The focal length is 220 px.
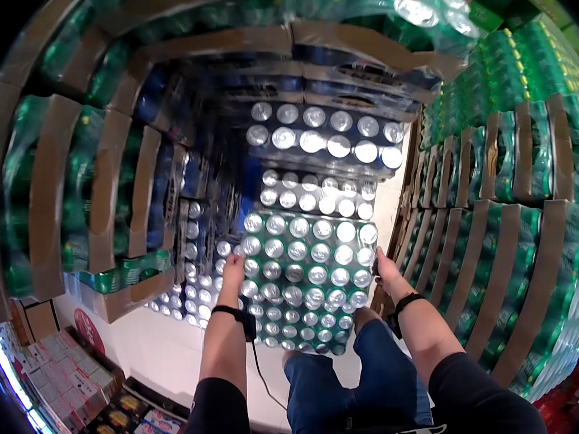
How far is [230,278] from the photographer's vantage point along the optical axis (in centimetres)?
55.4

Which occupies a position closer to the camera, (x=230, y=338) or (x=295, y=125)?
(x=230, y=338)

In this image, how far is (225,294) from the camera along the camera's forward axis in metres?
0.502

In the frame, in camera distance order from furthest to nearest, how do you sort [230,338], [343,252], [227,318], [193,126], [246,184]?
[246,184] > [343,252] > [193,126] > [227,318] > [230,338]

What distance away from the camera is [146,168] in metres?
0.384

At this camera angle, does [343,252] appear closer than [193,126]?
No

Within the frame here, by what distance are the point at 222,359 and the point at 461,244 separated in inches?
24.85

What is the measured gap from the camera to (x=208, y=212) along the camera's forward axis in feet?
2.297

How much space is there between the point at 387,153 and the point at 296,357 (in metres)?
0.745

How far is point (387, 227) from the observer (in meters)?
1.087

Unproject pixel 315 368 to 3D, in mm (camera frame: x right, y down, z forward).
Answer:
(76, 483, 591)

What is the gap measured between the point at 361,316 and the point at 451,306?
0.394 m

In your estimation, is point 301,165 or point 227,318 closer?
point 227,318

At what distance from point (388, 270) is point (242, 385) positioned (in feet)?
1.425

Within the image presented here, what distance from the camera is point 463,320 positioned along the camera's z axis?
1.200 feet

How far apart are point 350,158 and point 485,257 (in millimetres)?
409

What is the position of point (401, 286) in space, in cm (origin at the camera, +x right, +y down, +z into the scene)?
(26.0, 16.2, 45.5)

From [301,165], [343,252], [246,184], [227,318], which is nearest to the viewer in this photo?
[227,318]

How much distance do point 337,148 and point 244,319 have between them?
1.477 ft

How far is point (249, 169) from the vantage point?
975 millimetres

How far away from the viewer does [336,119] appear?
0.498 metres

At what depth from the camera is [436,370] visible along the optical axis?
213 mm

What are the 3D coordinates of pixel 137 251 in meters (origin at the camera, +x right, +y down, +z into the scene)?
(-0.316, 0.067, 0.382)
